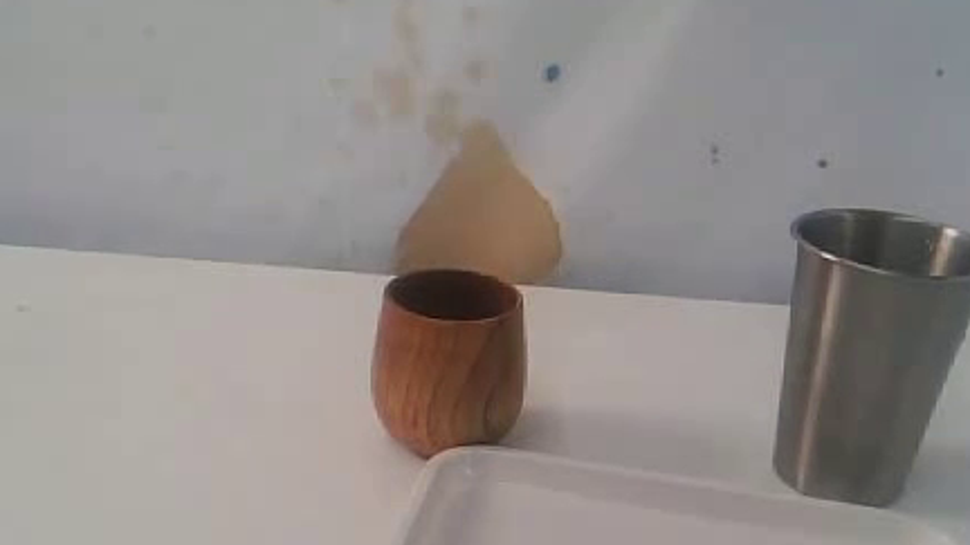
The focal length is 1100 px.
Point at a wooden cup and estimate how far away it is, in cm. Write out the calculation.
Position in the image: (450, 355)
Edge pixels: (449, 270), (449, 447)
Span in pixels = 447 - 270 = 177 px
Actual span: about 8.6 cm
Distance from the camera = focal length * actual span / span in pixels = 1100 * 8.6 / 177 = 53.4 cm
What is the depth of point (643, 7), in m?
0.678
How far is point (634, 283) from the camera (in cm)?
77.6
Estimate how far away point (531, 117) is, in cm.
72.3
